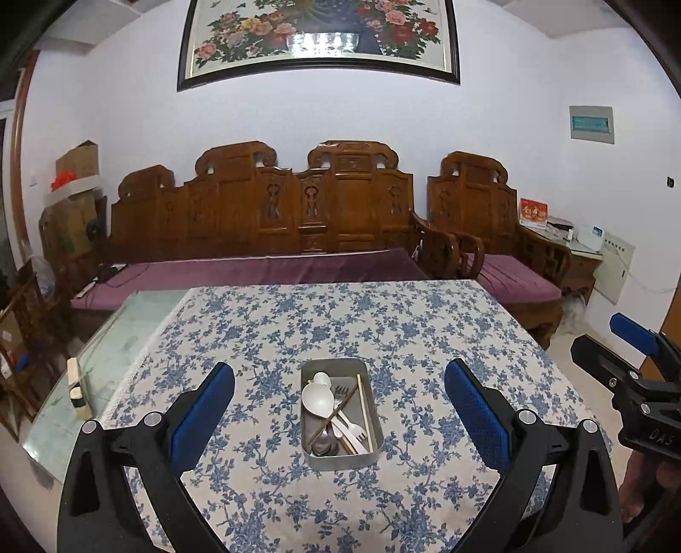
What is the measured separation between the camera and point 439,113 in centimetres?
126.9

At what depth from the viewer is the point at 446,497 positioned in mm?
275

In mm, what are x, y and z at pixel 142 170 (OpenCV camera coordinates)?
(-1347, -809, 1265)

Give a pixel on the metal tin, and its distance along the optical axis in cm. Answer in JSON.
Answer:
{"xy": [341, 458], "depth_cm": 31.4}

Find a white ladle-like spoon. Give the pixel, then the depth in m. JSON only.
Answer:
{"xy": [317, 400], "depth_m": 0.421}

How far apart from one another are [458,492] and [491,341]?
42.6cm

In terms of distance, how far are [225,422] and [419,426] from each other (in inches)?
13.72

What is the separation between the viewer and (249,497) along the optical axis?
0.910 feet

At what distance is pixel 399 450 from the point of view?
1.195 feet

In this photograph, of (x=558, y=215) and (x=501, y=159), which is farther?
(x=558, y=215)

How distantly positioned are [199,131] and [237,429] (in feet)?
5.39

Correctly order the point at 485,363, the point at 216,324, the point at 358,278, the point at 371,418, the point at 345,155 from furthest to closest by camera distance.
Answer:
the point at 345,155
the point at 358,278
the point at 216,324
the point at 485,363
the point at 371,418

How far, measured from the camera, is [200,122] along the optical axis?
3.969 feet

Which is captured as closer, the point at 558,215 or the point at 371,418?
the point at 371,418

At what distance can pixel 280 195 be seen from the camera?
1404mm

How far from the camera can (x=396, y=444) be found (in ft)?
1.23

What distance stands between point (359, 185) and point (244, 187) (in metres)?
0.68

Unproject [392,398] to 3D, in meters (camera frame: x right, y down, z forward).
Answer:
(0.100, 0.209, 0.467)

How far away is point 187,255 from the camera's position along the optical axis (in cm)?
143.9

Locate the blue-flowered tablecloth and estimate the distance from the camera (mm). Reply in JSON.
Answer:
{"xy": [383, 315], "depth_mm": 723}
